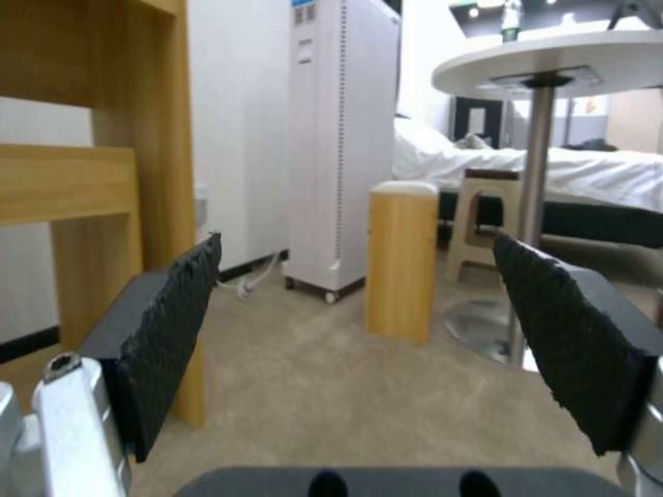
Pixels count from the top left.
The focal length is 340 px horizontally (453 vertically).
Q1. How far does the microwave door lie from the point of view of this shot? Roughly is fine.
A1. No microwave door in view, so I can't say.

